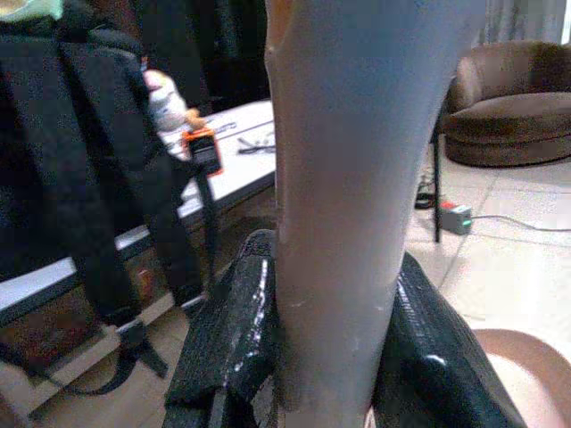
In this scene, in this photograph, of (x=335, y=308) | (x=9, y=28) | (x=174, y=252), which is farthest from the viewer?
(x=174, y=252)

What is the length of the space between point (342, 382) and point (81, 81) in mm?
415

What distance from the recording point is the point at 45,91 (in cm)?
34.9

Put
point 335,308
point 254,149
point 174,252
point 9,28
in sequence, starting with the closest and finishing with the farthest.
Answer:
1. point 335,308
2. point 9,28
3. point 174,252
4. point 254,149

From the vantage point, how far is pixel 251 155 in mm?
783

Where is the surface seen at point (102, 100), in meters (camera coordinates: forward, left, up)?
(0.381, 0.198, 0.123)

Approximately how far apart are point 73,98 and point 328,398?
1.357 ft

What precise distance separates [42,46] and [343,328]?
1.382 feet

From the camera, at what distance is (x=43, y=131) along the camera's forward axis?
348 millimetres

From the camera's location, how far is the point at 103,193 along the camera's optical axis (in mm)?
415

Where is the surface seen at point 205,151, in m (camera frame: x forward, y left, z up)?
(0.674, 0.156, 0.120)

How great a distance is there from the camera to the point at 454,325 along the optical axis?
61 mm

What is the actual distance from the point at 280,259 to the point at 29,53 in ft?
1.330

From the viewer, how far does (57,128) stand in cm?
35.5

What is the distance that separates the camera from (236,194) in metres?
0.614

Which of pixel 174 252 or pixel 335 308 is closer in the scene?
pixel 335 308

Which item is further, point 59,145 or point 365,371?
point 59,145

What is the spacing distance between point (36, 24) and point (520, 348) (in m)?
0.700

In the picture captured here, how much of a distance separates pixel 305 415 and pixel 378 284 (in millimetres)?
32

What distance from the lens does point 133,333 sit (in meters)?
0.429

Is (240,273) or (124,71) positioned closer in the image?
(240,273)

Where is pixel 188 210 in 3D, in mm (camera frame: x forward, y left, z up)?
(538, 149, 7)

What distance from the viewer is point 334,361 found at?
0.200 ft
